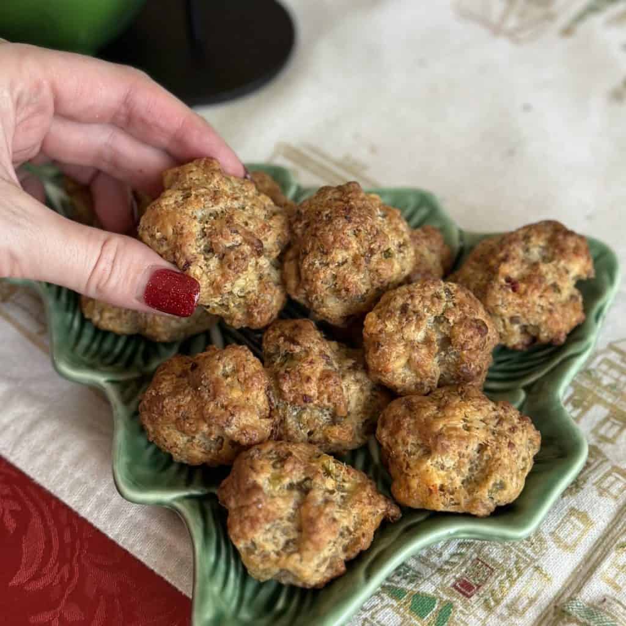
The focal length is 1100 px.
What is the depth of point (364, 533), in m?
0.295
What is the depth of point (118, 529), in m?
0.330
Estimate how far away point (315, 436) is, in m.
0.315
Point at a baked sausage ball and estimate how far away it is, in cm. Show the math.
Pixel: (301, 513)
Opposite edges: (217, 494), (394, 520)
Size in the image = √((394 − 217)² + (520 − 494)²) = 179 px
Real size ≈ 4.7 cm
Distance = focal length × real size / size in the image = 1100 × 4.7 / 179 = 28.9 cm
